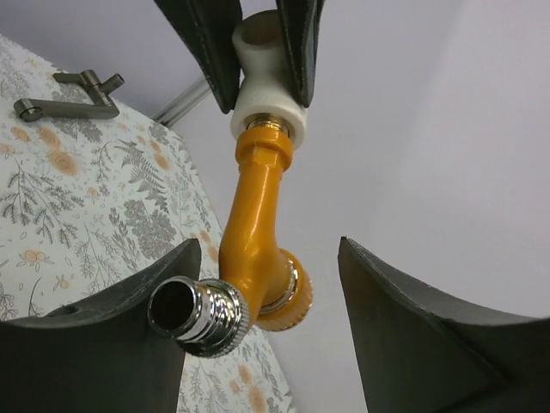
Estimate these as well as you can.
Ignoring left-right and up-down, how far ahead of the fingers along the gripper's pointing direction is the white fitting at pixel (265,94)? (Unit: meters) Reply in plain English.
Along where the gripper points, the separation between its tips and the white fitting at pixel (265,94) is 0.055 meters.
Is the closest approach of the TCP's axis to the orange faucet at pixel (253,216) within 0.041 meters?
yes
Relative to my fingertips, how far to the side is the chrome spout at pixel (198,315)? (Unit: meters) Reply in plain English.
The arm's lateral step to align the jaws with the chrome spout at pixel (198,315) is 0.017 meters left.
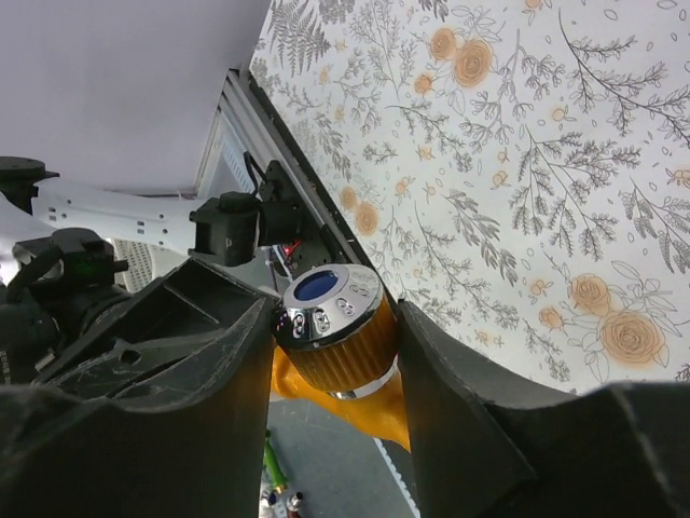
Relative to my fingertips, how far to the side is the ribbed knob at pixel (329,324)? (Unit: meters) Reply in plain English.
The arm's lateral step to align the jaws with the ribbed knob at pixel (329,324) is 0.002 meters left.
